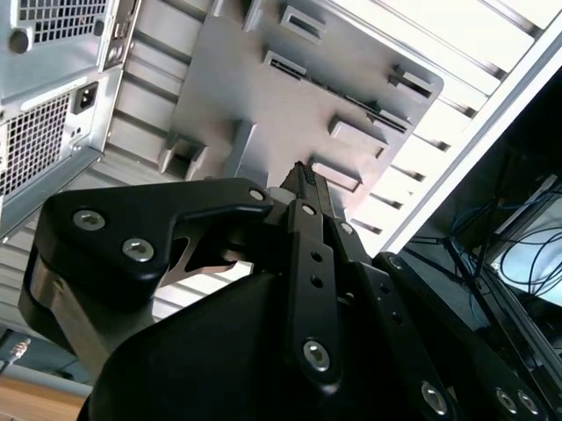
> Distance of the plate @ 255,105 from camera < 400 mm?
Yes.
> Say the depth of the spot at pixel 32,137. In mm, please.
Roughly 244 mm from the viewpoint.
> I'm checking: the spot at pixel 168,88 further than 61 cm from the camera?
No.
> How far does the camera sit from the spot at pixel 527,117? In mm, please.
1113 mm from the camera.
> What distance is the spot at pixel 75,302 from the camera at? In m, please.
I'd say 0.072 m.
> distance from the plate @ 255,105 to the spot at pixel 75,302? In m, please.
Best guess: 0.285 m.
